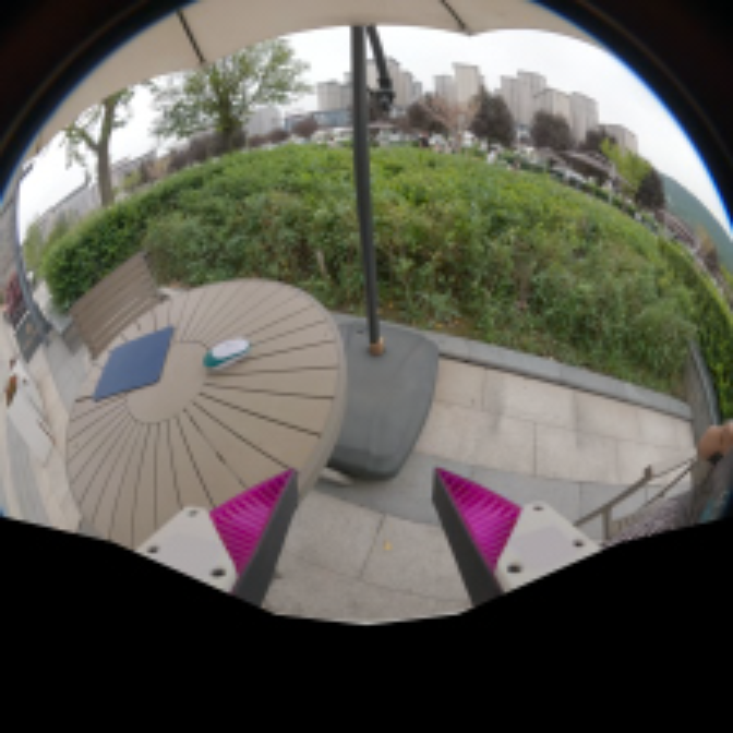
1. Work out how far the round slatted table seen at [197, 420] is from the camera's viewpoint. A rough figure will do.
Approximately 0.44 meters.
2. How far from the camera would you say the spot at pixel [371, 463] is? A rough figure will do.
Approximately 1.13 meters.
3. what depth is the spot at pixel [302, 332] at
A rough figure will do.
Approximately 0.59 meters.
